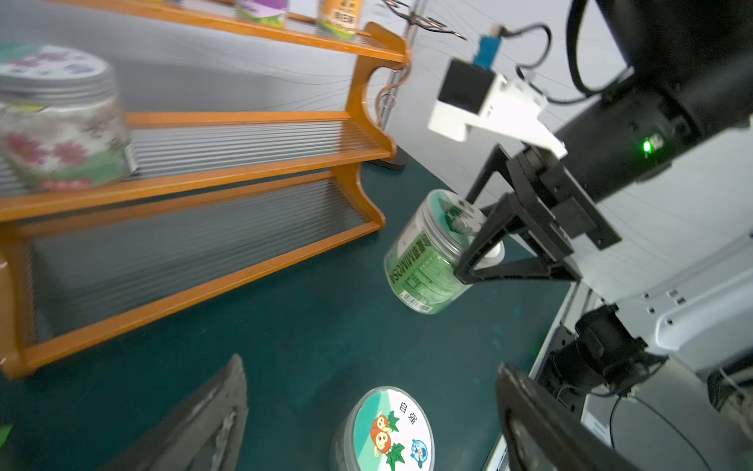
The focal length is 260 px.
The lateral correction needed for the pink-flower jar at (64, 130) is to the left.
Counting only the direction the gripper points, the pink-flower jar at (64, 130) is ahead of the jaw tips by 0.150 m.
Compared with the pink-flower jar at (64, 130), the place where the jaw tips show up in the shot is lower.
